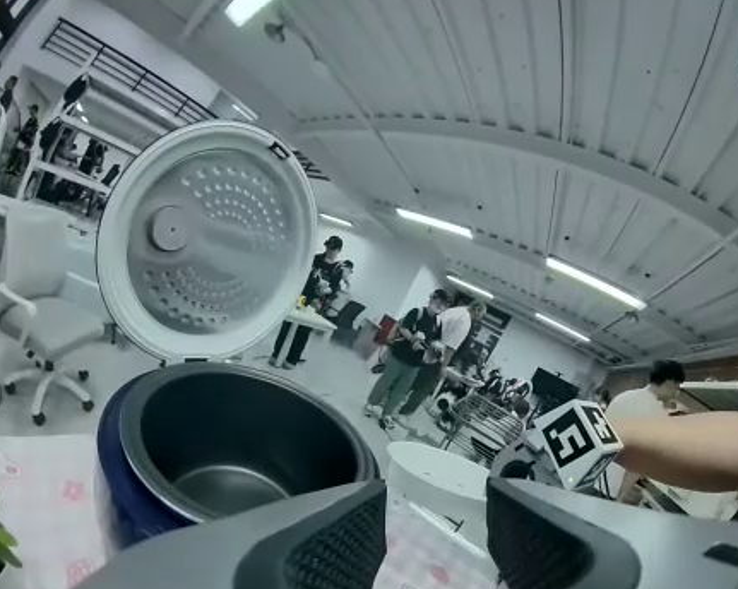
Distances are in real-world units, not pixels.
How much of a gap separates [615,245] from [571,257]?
768mm

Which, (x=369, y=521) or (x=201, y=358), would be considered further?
(x=201, y=358)

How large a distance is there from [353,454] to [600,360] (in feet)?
15.72

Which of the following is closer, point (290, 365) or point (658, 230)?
point (658, 230)

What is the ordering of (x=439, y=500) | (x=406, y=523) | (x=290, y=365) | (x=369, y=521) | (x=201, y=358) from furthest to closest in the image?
(x=290, y=365) → (x=406, y=523) → (x=201, y=358) → (x=439, y=500) → (x=369, y=521)

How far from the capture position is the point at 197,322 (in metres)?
0.30

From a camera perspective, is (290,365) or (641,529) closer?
(641,529)

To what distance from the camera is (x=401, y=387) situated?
2.70 metres

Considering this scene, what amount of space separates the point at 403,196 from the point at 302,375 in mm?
3051

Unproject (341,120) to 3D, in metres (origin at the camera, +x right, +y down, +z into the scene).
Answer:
(-0.396, -2.088, 3.033)

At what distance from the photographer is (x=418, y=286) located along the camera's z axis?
471.0 cm

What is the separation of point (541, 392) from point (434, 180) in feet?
11.67

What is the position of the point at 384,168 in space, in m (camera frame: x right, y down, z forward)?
(0.163, -1.770, 3.636)

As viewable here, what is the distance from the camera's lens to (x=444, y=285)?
4625 millimetres

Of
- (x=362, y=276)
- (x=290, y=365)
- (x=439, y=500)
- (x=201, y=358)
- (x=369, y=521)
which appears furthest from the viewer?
(x=362, y=276)

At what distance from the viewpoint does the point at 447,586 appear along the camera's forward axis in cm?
25.5

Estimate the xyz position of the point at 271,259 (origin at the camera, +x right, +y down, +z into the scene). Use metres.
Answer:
(-0.134, -0.050, 0.368)

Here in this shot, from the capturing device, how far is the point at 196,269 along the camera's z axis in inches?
11.09

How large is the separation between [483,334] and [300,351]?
297.4cm

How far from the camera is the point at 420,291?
4.70 metres

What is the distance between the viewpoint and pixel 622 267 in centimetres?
219.8

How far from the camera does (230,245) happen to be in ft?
1.01

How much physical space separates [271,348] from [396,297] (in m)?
2.28
